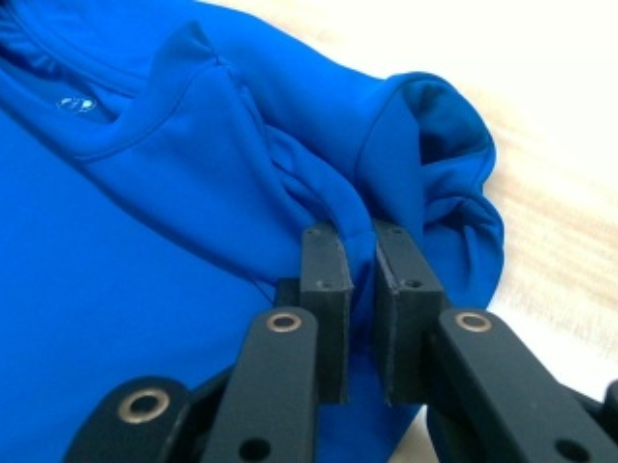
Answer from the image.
- How far away does pixel (562,359) sit from the point where this was shot, in cm? Number only.
= 10.0
- How far away does pixel (157,180) sit from the point where this was shot, in cm? Number only.
= 12.2
- How far away does pixel (224,330) sit from the point where this was shot, in cm? Number only.
= 10.2
- How far away does pixel (248,299) sit from the point where this was shot, in cm? Number only.
= 10.7
